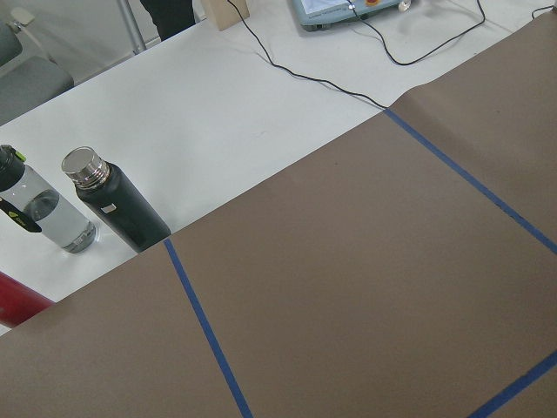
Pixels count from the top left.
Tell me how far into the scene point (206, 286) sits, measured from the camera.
The depth is 54.5cm.
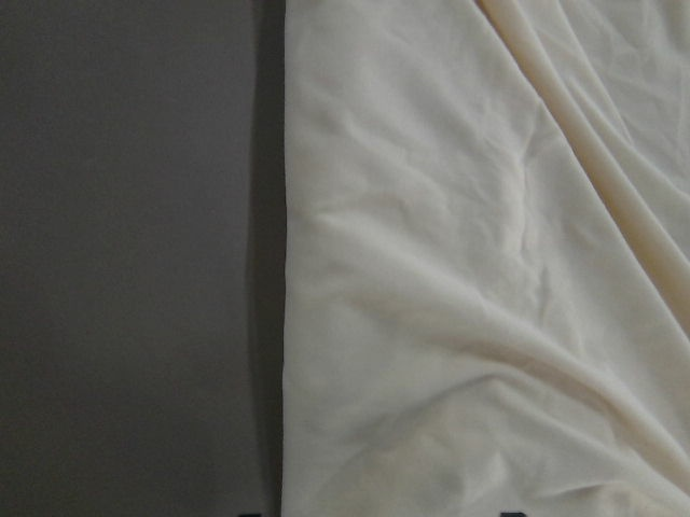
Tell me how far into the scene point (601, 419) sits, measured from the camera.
The depth is 20.8cm.
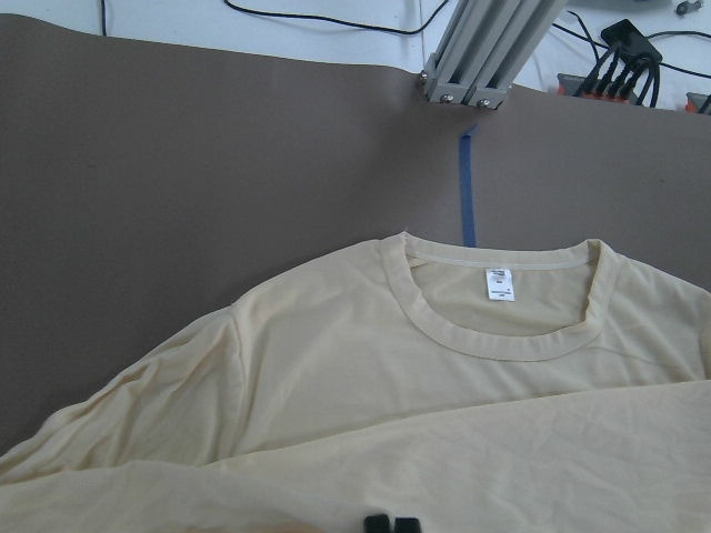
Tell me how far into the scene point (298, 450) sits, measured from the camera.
The depth is 31.7cm.
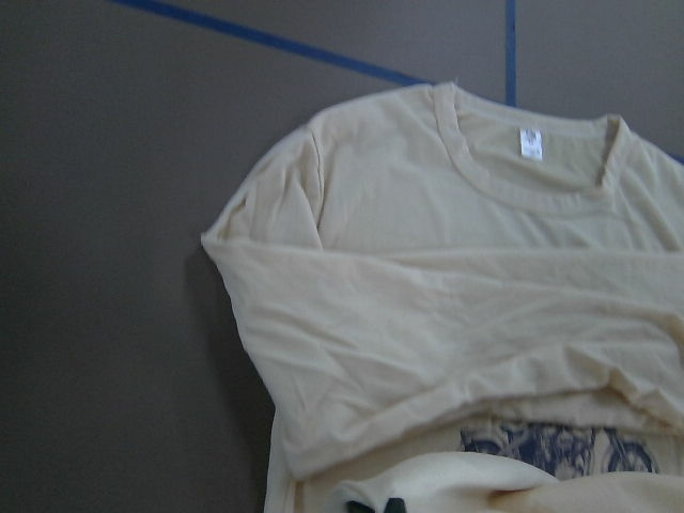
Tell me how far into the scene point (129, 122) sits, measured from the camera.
The depth is 32.8cm.
